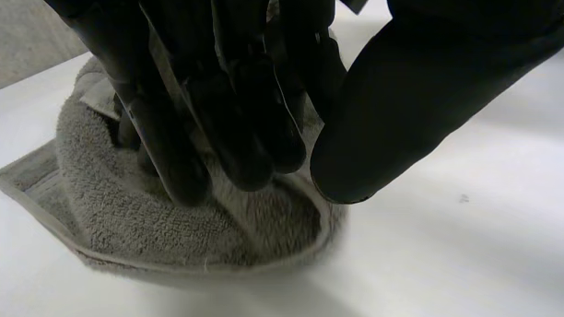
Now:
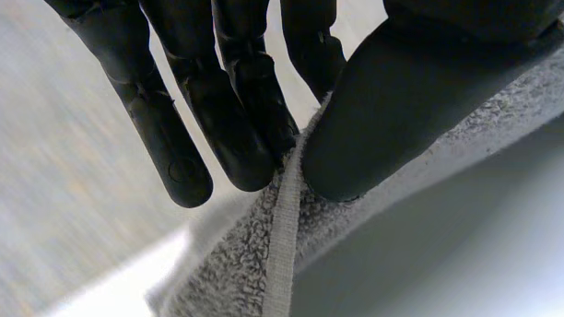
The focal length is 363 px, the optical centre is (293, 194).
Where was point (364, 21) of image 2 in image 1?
out of view
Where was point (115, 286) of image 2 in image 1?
out of view
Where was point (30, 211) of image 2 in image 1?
out of view
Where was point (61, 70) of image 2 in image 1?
out of view
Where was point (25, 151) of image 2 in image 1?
out of view
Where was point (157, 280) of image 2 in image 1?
out of view
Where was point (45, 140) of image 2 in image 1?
out of view
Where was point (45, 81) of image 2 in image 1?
out of view
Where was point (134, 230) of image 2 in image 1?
out of view
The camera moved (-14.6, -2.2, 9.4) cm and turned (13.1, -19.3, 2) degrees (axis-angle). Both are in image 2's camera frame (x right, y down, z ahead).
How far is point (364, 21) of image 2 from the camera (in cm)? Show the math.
Same point in image 1: out of view, so can't triangulate
Depth ≈ 72.1 cm
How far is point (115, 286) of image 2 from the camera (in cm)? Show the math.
Same point in image 1: out of view, so can't triangulate
Depth ≈ 55.7 cm
